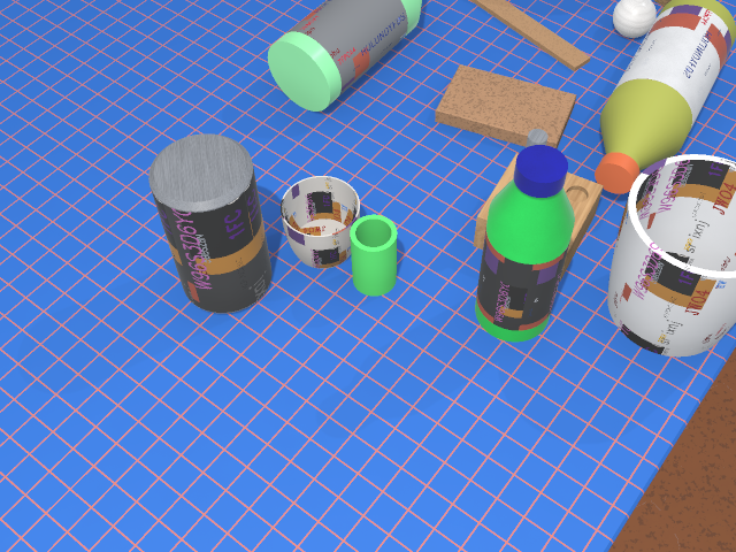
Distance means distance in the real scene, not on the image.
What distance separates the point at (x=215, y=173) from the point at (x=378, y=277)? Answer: about 14 cm
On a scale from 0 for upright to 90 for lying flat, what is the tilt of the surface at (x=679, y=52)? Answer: about 87 deg
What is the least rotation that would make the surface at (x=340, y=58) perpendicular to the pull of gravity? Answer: about 56 deg
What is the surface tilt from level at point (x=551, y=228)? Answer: about 66 deg
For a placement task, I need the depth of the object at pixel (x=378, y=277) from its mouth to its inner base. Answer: about 5 cm
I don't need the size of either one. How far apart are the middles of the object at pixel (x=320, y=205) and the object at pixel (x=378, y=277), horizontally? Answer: about 5 cm
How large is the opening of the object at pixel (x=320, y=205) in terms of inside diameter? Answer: about 5 cm
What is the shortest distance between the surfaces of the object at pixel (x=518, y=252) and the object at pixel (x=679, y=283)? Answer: about 3 cm
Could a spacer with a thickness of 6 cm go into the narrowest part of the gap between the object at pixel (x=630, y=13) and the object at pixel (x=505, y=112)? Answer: yep
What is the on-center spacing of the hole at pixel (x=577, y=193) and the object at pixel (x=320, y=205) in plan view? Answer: about 19 cm
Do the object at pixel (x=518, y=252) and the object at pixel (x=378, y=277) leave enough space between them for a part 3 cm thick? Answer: yep
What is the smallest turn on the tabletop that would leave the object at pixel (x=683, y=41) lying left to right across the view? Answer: about 60 deg
